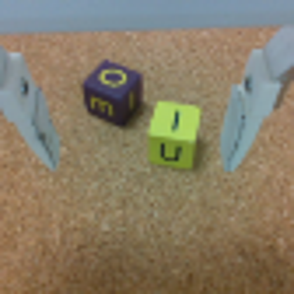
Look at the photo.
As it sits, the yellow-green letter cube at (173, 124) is 1.4 in tall.
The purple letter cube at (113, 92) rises 1.4 in from the table.
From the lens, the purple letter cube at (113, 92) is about 11.1 in away.
